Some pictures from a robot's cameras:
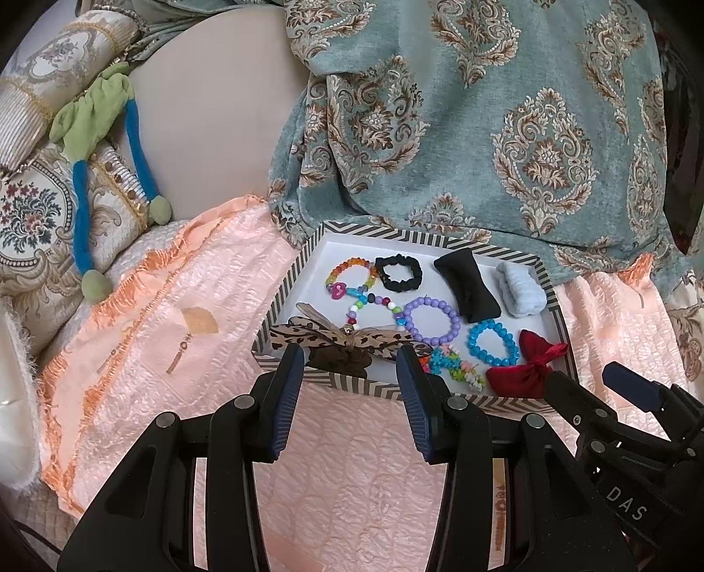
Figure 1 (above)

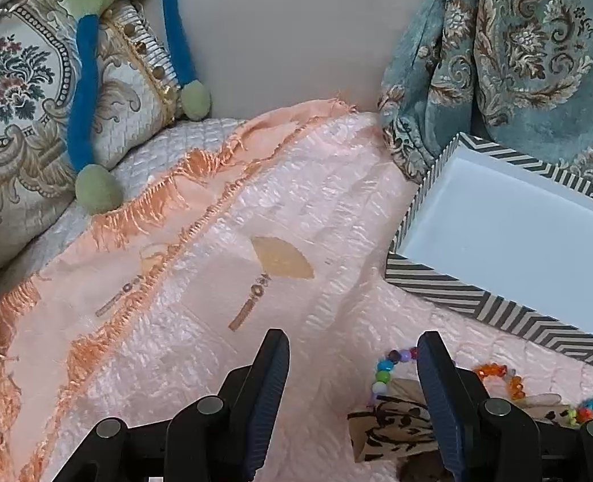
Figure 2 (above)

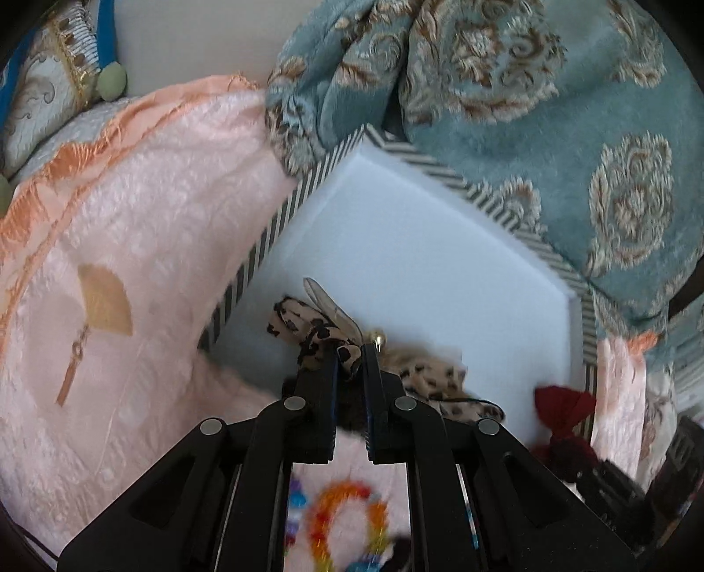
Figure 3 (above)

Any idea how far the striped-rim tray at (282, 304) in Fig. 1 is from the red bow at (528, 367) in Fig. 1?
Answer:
approx. 27.5 cm
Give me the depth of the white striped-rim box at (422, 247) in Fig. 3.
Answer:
approx. 21.8 cm
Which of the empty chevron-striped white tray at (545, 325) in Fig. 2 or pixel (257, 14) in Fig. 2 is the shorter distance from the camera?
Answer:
the empty chevron-striped white tray at (545, 325) in Fig. 2
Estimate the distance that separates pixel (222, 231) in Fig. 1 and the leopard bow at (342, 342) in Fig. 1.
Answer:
approx. 32.8 cm
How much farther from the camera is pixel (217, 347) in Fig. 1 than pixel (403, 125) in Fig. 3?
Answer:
5.3 cm
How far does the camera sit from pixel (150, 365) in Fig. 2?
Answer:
approx. 24.3 cm
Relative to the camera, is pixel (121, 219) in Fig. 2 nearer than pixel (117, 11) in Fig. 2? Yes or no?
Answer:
yes
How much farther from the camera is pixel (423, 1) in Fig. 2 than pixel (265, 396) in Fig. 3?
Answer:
24.1 cm
